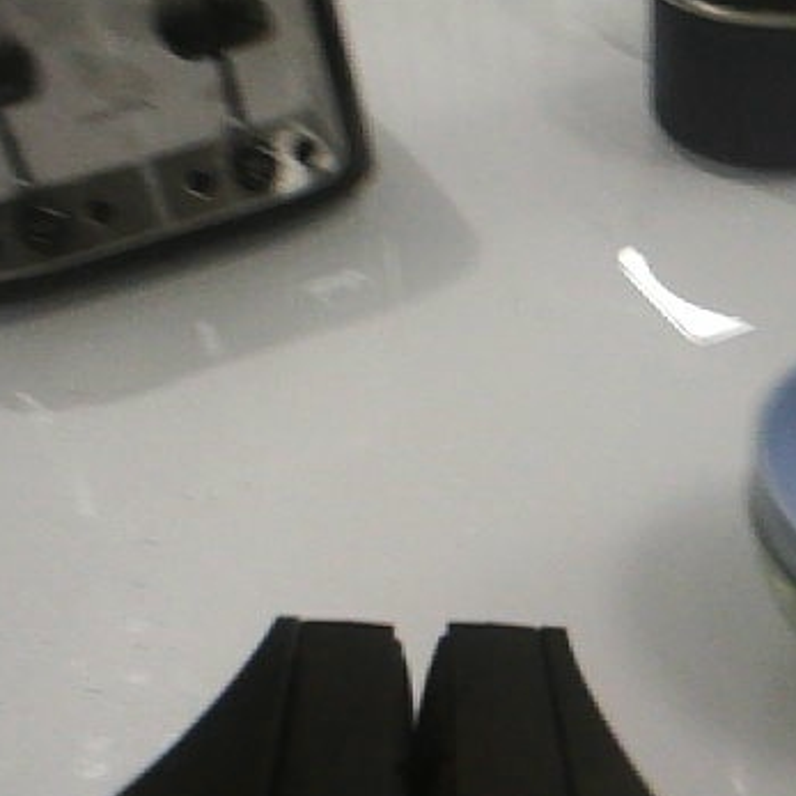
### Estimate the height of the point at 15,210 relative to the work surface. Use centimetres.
about 6.2 centimetres

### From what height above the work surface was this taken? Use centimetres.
about 34.1 centimetres

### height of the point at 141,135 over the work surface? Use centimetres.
about 8.1 centimetres

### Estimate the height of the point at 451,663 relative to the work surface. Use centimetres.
about 25.4 centimetres

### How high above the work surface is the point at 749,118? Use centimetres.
about 3.0 centimetres

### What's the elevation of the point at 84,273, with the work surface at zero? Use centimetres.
about 1.9 centimetres

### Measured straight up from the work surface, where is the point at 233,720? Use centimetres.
about 26.2 centimetres

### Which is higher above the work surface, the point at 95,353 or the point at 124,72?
the point at 124,72

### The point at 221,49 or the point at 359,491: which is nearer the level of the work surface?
the point at 359,491

